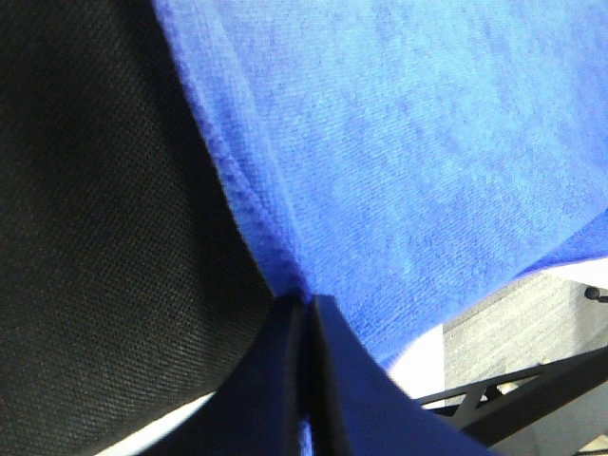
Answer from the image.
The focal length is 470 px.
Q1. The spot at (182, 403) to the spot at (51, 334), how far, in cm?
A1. 5.7 centimetres.

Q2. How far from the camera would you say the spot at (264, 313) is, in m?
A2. 0.197 metres.

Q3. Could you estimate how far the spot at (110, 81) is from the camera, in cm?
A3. 14.8 centimetres.

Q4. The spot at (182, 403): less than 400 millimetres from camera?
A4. Yes.

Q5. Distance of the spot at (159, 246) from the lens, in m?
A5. 0.166 metres.

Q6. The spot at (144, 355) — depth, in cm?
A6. 16.8 centimetres.

